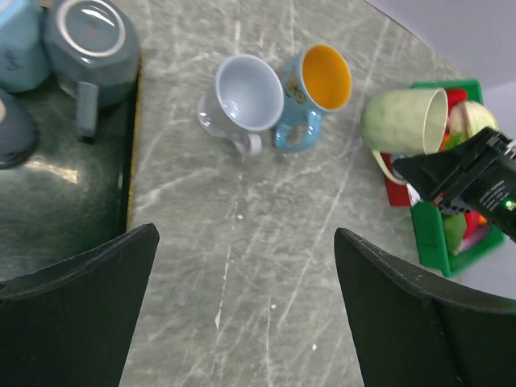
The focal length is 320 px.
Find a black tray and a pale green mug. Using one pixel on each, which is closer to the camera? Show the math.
Black tray: at (65, 201), depth ≈ 33.6 cm
Pale green mug: at (404, 121), depth ≈ 38.8 cm
Depths: 33.6 < 38.8
Closer: black tray
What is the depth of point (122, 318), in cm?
11.3
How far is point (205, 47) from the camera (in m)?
0.430
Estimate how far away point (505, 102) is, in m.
0.762
